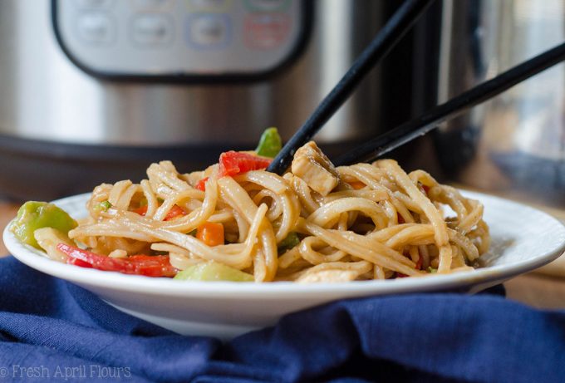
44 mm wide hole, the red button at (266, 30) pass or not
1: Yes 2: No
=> 1
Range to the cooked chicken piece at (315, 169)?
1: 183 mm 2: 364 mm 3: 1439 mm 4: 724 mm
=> 2
